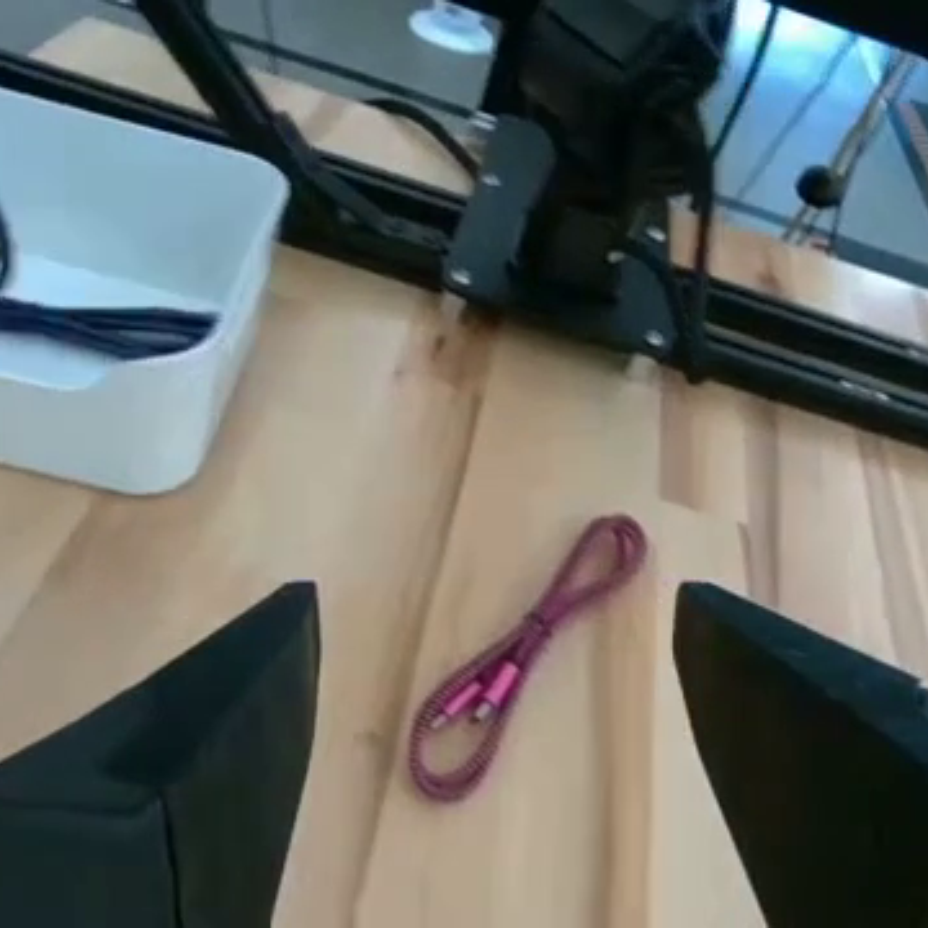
[request] fingers to the tray located at (166, 387) how far
[reply] I'd put it at 21 cm.
